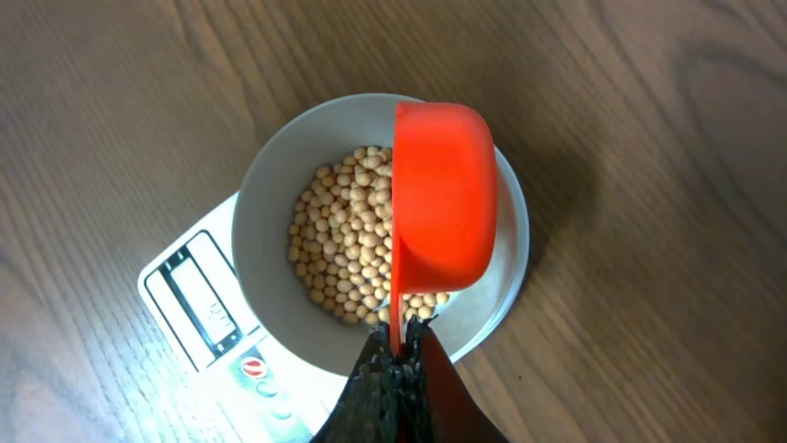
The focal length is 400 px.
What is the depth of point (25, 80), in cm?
28.0
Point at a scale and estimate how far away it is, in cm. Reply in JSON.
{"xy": [274, 393], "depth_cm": 22.4}
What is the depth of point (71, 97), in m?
0.276
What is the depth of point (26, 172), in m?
0.273
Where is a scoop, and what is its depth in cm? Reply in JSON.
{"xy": [444, 186], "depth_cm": 10.4}
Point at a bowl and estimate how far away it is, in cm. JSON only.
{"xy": [348, 123], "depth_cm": 18.6}
